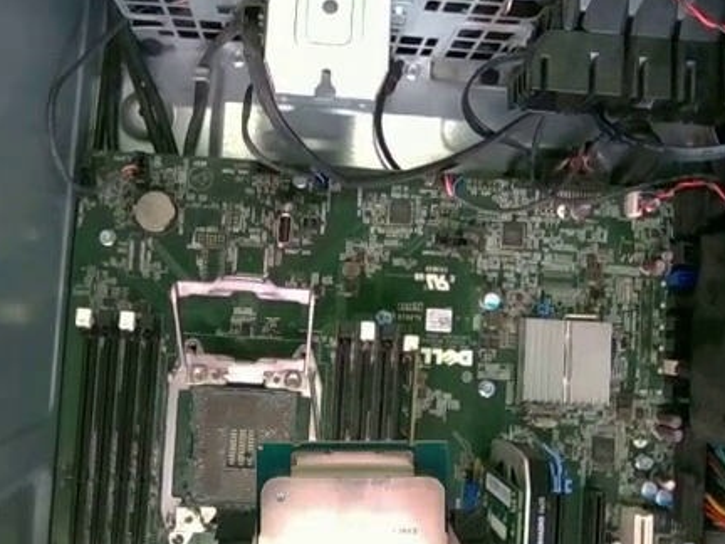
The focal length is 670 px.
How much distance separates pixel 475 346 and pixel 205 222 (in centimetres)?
14.9

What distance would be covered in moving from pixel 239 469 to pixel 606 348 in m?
0.190

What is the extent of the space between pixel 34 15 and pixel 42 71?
24 mm

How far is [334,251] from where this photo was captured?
1.103 feet

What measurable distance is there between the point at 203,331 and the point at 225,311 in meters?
0.015

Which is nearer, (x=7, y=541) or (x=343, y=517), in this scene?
(x=343, y=517)

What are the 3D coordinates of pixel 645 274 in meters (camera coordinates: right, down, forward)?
(0.145, 0.001, 0.352)

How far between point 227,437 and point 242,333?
51mm

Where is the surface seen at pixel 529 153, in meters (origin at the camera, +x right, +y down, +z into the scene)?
(0.085, -0.061, 0.347)

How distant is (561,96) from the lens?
281 millimetres

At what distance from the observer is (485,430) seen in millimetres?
339

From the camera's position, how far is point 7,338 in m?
0.259

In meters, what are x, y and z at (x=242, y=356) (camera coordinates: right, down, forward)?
(-0.060, 0.042, 0.328)

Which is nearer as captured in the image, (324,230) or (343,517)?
(343,517)

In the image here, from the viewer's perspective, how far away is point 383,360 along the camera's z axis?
12.96 inches

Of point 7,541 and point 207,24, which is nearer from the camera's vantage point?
point 7,541

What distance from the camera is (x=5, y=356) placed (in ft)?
0.847

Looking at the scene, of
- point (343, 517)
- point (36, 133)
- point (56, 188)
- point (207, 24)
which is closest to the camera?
point (343, 517)

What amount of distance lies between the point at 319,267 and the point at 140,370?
10.2 centimetres

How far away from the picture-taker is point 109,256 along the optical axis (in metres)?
0.324

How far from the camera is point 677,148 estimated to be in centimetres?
27.1

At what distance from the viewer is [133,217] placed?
323 mm

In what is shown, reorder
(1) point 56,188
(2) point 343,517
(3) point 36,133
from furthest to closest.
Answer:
(1) point 56,188 → (3) point 36,133 → (2) point 343,517
